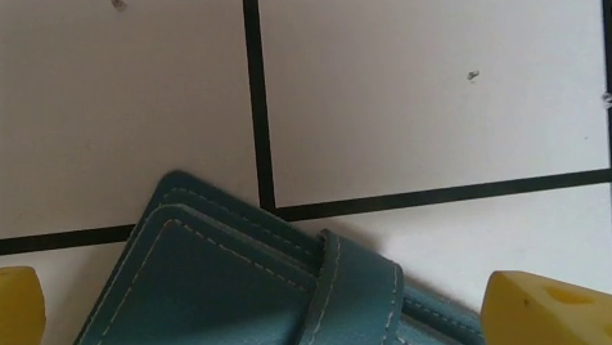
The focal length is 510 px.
hand lined up w/ the wallet to within 1.6 inches?
(A) Yes (B) No
-> A
